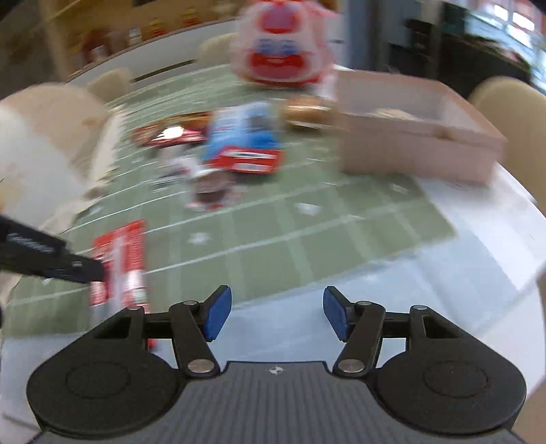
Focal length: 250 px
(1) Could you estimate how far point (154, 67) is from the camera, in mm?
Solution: 1083 millimeters
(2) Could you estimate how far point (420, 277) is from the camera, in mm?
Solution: 174 millimeters
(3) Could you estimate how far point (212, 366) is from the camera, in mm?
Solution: 57 millimeters
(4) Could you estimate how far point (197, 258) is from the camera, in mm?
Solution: 208 millimeters
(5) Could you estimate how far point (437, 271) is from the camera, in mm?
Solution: 175 millimeters
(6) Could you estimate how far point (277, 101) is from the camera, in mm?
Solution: 428 millimeters
